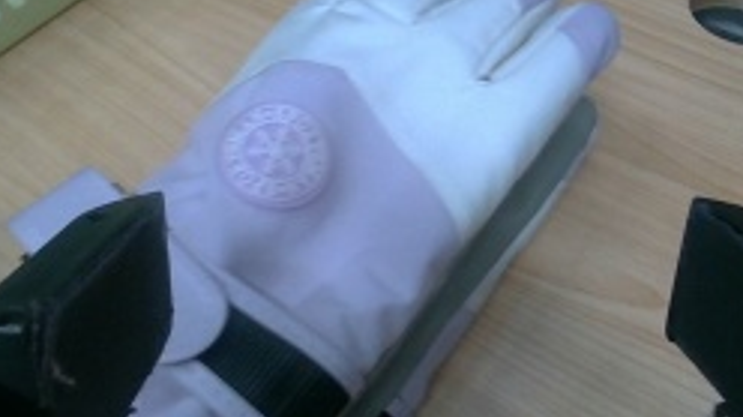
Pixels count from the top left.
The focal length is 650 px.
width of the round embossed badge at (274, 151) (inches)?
The round embossed badge at (274, 151): about 1.1 in.
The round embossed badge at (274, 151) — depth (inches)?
Close to 6.5 in.
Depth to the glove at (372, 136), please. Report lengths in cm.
17.4 cm from the camera.
